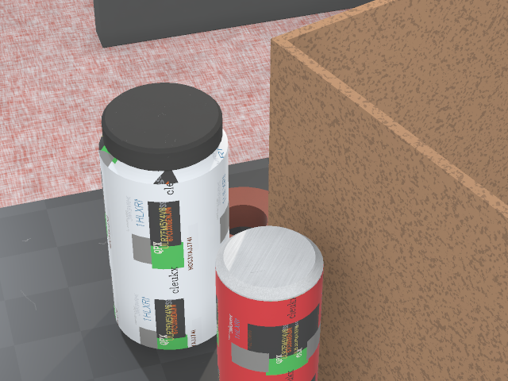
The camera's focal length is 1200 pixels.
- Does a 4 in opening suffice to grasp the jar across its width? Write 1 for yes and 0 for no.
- 1
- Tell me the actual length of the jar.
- 6.3 in.
